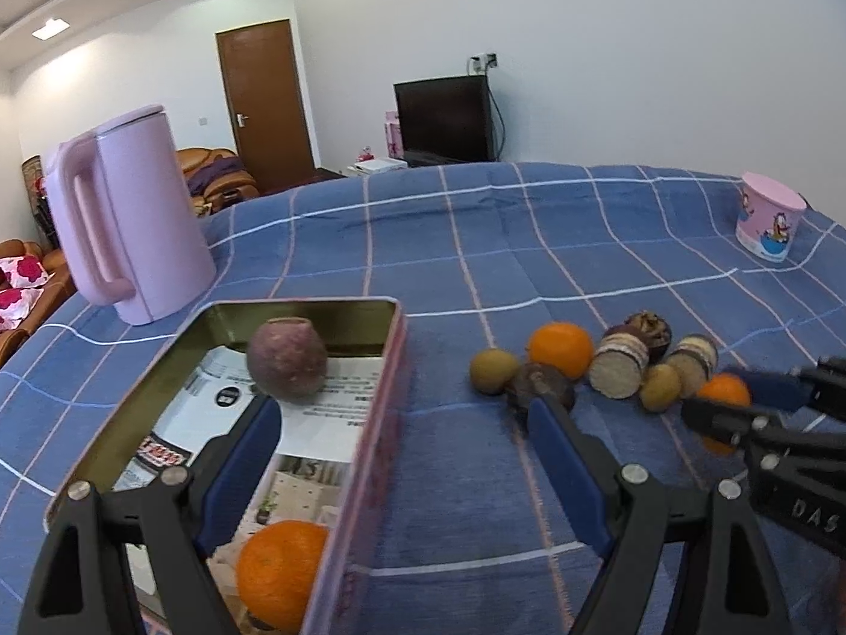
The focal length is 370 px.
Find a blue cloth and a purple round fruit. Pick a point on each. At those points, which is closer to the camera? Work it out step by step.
Blue cloth: pixel (534, 251), depth ≈ 34.1 cm
Purple round fruit: pixel (287, 359), depth ≈ 18.7 cm
Comparison: 18.7 < 34.1
Answer: purple round fruit
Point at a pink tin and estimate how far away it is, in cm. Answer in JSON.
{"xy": [366, 468], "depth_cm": 12.9}
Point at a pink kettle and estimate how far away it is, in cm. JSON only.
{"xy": [131, 214], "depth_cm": 27.3}
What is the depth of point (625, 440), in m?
0.157
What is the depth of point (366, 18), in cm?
208.6
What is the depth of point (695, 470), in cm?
12.9
